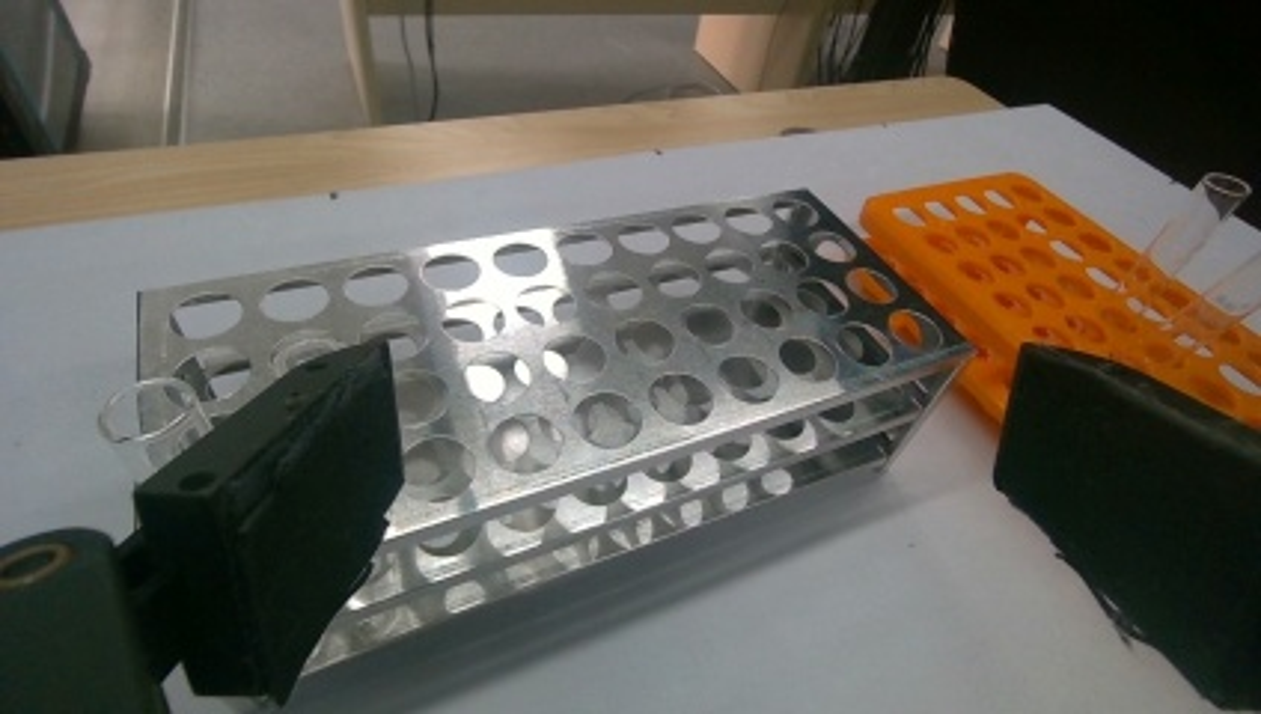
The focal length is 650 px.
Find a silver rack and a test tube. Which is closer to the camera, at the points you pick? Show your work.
Silver rack: pixel (667, 364), depth ≈ 19.4 cm
Test tube: pixel (150, 423), depth ≈ 16.1 cm
Depths: 16.1 < 19.4
Closer: test tube
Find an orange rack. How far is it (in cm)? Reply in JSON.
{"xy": [1012, 263], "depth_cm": 30.7}
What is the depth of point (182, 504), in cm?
5.7
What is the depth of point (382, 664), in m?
0.195
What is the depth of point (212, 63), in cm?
179.9
